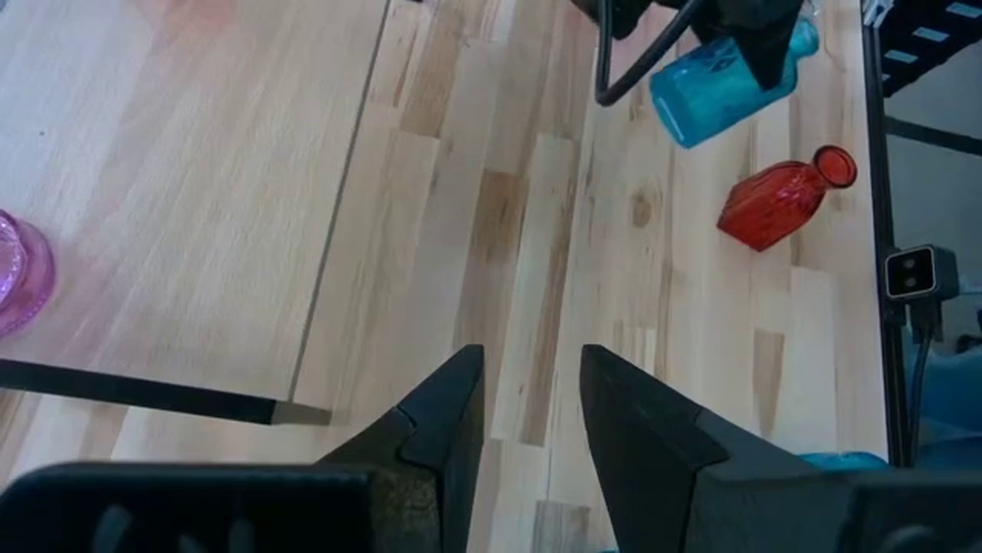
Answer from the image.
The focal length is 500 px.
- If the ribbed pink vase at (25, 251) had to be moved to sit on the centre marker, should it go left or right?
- right
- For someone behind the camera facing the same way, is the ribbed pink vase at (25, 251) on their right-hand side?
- no
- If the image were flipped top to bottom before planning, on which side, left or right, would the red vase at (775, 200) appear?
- right
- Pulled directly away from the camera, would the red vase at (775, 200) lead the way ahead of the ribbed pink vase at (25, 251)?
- yes
